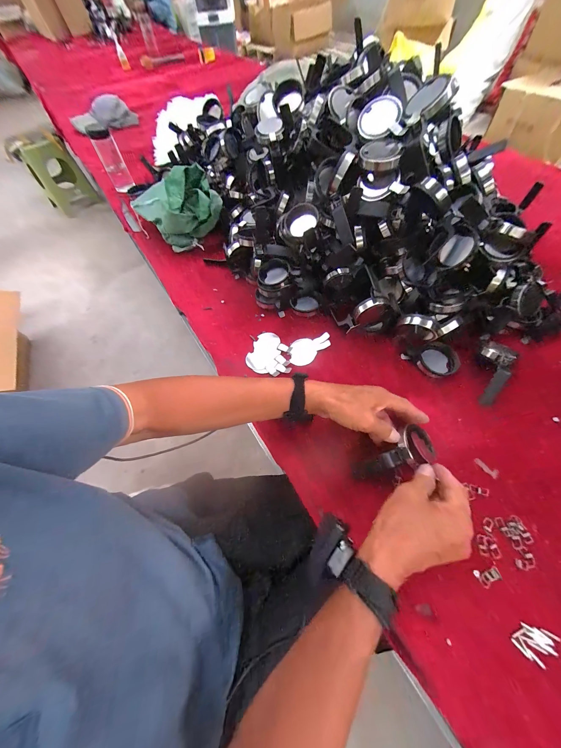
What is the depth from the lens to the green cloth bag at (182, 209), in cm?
64.9
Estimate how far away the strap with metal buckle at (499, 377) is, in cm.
43.9
